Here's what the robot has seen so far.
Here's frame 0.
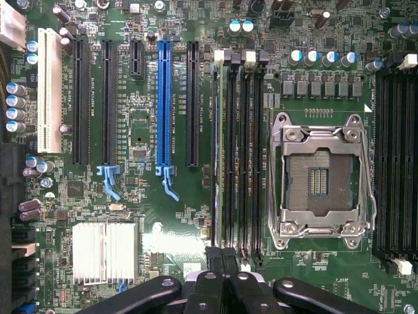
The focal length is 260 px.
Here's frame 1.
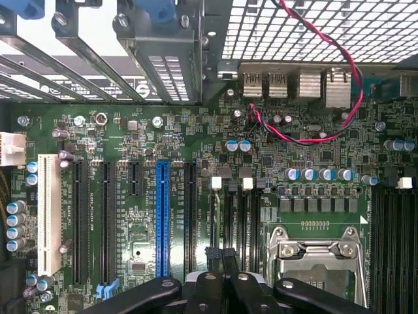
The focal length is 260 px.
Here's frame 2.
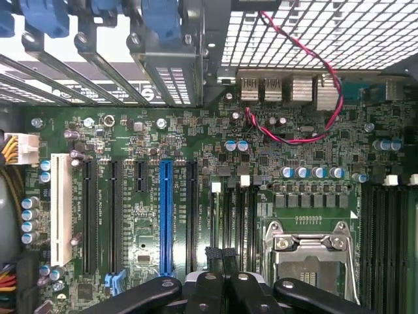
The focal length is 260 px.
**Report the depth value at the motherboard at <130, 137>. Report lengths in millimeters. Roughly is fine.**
208

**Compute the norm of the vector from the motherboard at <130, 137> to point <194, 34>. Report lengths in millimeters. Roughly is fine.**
127

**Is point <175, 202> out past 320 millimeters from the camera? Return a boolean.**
False

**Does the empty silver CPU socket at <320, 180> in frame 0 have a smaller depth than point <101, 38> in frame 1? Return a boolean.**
False

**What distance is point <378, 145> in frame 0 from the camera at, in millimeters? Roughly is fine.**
194

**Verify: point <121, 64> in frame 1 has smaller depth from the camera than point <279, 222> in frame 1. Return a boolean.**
True

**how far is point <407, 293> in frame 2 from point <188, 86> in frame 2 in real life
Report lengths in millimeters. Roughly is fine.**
243

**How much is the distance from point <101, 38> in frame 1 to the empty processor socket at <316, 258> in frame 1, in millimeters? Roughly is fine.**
194

